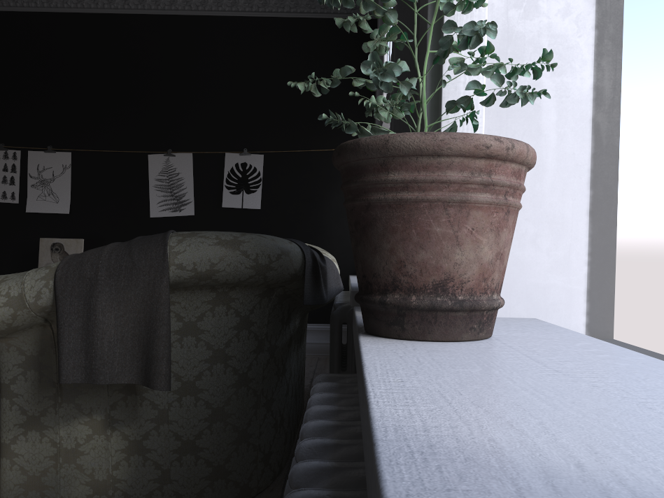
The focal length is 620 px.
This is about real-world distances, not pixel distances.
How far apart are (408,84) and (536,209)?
61 cm

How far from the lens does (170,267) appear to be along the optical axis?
2.22m

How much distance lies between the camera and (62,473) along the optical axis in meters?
2.41

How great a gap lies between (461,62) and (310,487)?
0.85m

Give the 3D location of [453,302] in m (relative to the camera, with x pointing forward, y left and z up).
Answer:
(1.03, -0.20, -0.09)

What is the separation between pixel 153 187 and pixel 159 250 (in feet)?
14.9

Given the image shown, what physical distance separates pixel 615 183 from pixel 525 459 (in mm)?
1245

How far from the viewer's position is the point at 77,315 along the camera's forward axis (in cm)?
218

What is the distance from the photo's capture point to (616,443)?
484mm

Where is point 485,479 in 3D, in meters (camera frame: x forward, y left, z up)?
(0.40, -0.10, -0.15)

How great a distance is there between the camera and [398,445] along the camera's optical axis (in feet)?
1.53

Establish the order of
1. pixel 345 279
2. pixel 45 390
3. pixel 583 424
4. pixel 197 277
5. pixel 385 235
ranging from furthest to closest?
pixel 345 279 → pixel 45 390 → pixel 197 277 → pixel 385 235 → pixel 583 424

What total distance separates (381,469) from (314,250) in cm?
236

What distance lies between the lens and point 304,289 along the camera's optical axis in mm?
2568

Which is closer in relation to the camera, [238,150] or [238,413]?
[238,413]

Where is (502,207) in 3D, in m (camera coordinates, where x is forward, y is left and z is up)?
(1.04, -0.29, 0.07)

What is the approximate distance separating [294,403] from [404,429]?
3.02 m

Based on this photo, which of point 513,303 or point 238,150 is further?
point 238,150

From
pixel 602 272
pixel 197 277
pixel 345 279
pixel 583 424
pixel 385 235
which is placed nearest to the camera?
pixel 583 424

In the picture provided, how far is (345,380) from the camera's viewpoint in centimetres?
122

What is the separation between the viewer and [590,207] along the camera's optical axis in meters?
1.51

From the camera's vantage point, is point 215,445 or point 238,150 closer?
point 215,445

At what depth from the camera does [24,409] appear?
7.95ft
